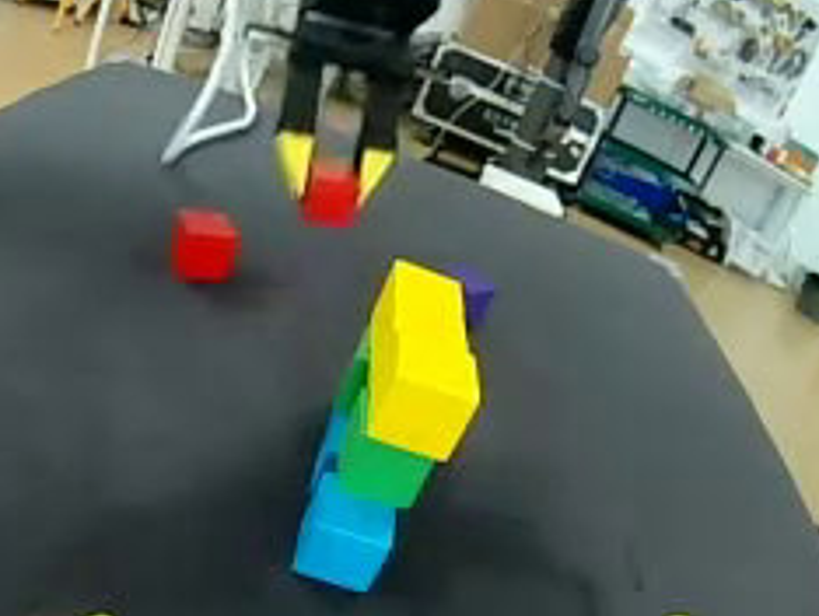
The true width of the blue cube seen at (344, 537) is 0.031 m.
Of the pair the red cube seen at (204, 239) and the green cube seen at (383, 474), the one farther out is the red cube.
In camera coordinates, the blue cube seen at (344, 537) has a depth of 0.261 m.
